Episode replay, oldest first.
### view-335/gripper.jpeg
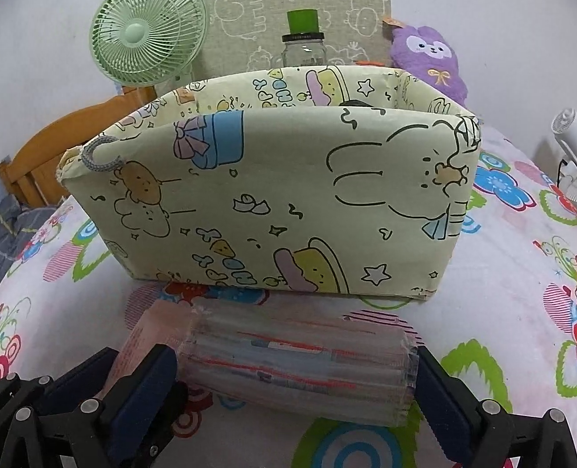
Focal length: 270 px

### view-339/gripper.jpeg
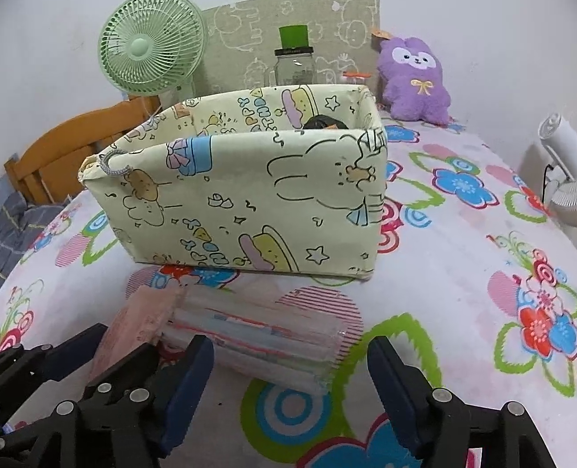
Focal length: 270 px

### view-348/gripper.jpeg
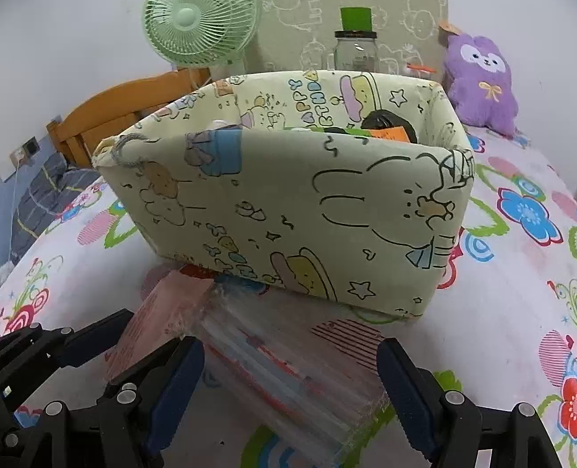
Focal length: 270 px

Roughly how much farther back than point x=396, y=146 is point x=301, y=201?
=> By about 1.1 inches.
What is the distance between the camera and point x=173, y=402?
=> Roughly 2.8 inches from the viewpoint.
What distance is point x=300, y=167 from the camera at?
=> The depth is 3.7 inches.
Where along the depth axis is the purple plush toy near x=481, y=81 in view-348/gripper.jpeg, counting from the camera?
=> It's about 12.7 inches away.
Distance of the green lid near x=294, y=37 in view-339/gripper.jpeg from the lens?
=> Around 16.0 inches.
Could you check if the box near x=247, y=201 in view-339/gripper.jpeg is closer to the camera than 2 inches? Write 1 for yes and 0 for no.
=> 0
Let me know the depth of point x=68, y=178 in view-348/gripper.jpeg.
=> I'd estimate 32.6 inches.
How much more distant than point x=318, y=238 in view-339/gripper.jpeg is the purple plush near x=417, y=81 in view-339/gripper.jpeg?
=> The gap is 10.4 inches.
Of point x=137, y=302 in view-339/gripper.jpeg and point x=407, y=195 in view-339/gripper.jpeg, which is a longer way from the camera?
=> Point x=407, y=195 in view-339/gripper.jpeg lies farther out.
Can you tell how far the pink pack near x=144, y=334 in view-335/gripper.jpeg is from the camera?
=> That's 5.0 inches.
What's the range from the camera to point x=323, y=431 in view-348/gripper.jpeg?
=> 3.9 inches or so.
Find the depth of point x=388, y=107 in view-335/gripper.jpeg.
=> Somewhere near 7.7 inches.
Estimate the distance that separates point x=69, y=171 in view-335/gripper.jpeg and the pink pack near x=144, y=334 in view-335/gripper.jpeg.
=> 3.7 inches
